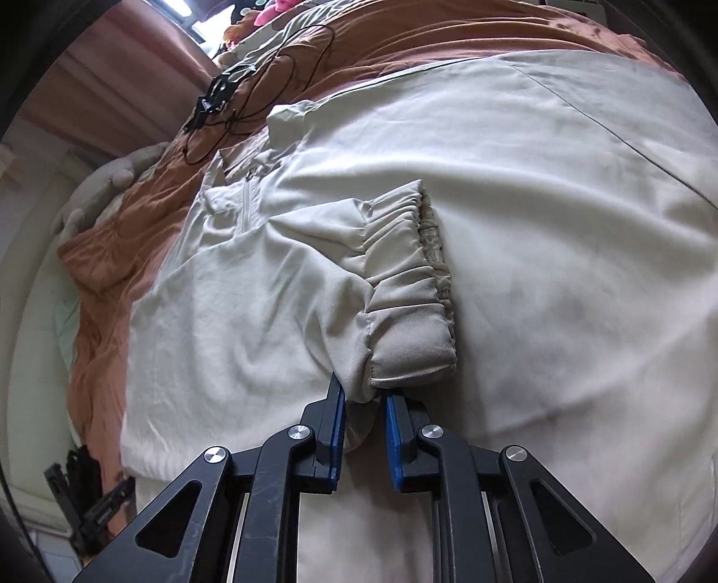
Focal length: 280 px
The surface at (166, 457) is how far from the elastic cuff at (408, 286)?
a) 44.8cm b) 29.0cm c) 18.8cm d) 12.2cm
b)
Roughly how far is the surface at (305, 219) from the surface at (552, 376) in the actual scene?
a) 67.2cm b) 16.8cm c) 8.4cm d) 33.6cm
b)
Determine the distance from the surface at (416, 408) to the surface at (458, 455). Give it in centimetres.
2.8cm.
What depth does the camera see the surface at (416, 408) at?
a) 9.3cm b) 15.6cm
a)
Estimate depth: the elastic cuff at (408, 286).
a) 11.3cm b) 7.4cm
a)
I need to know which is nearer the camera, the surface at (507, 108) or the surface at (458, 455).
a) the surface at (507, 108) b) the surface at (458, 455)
b)
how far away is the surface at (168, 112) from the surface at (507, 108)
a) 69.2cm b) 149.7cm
b)
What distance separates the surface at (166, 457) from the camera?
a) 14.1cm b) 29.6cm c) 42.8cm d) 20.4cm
d)
